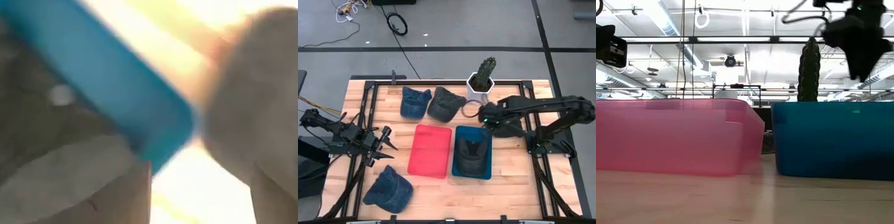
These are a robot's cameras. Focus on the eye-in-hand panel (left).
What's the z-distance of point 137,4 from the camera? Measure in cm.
26.7 centimeters

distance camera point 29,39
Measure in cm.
25.3 centimeters

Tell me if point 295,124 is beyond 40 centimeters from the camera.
no

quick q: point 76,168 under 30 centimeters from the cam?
yes

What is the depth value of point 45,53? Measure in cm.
25.2 centimeters

